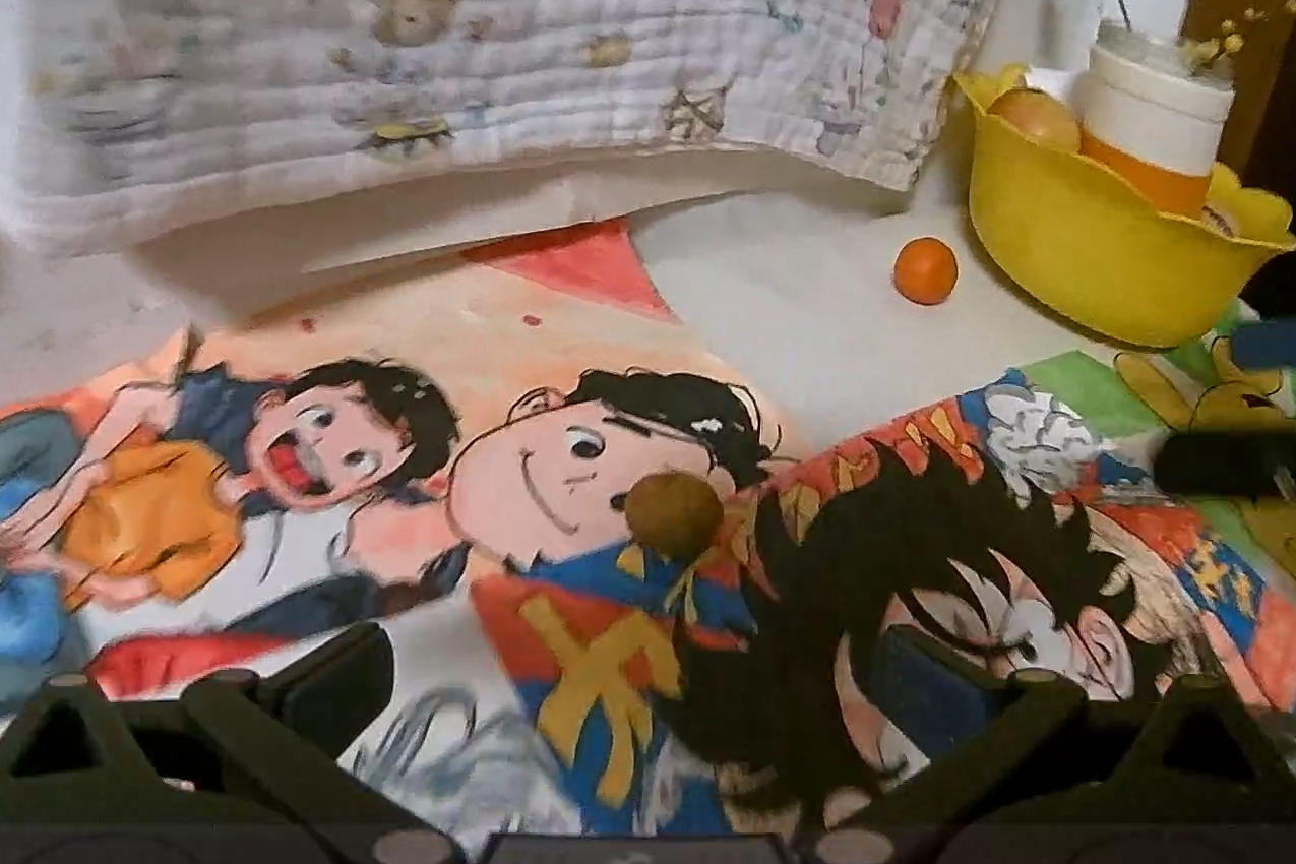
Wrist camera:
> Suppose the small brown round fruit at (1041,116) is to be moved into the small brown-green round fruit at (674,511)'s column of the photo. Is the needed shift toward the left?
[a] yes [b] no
a
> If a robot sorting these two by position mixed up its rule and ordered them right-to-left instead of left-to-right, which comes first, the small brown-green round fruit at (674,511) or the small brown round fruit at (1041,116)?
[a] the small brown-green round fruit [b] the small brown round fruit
b
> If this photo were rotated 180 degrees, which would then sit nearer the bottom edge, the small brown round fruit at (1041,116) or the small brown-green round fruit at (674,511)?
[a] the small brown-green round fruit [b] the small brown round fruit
b
